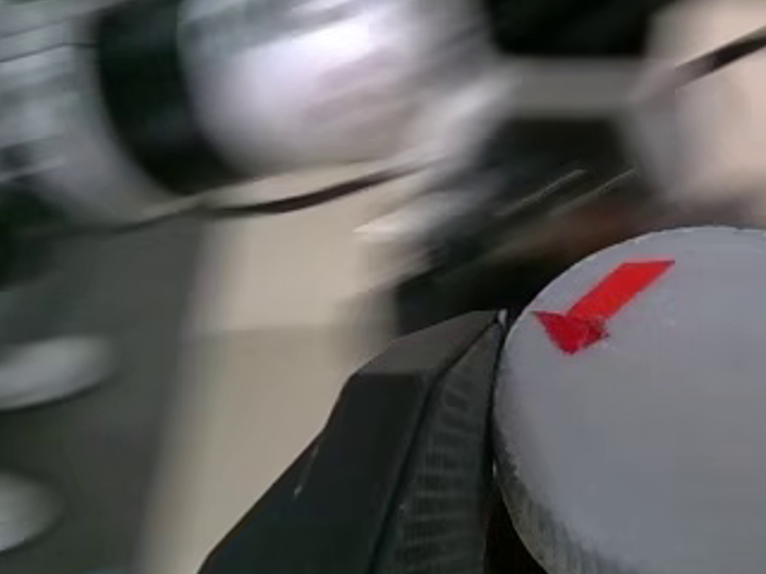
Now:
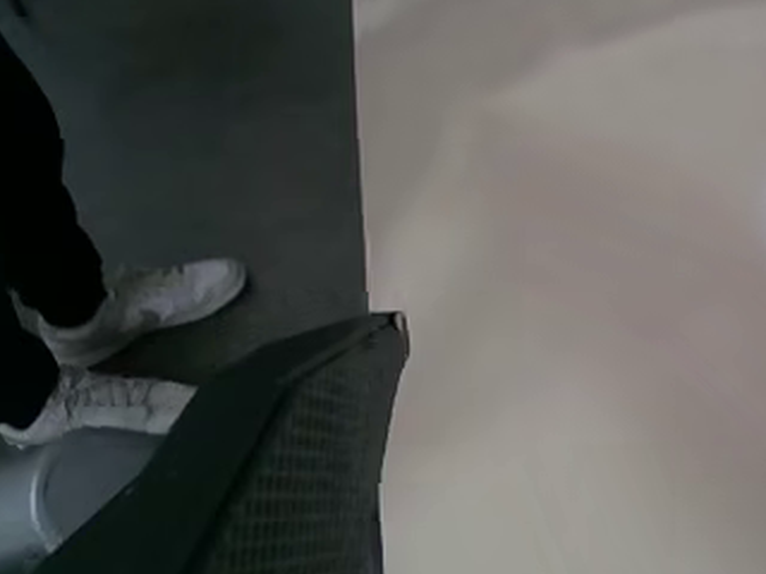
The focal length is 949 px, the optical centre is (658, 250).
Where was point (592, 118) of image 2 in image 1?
hidden
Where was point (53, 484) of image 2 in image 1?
out of view
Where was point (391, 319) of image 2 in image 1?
on the gripper
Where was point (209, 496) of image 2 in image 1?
on the gripper
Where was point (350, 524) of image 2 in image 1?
on the gripper
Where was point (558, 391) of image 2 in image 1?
out of view
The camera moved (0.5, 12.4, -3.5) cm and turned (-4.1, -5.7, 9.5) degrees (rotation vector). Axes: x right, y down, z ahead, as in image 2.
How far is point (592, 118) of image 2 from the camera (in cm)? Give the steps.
In image 1: hidden, so can't triangulate
Depth by eye ~ 36.0 cm
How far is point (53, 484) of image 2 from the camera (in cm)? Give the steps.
In image 1: out of view, so can't triangulate
Depth by eye ~ 36.5 cm
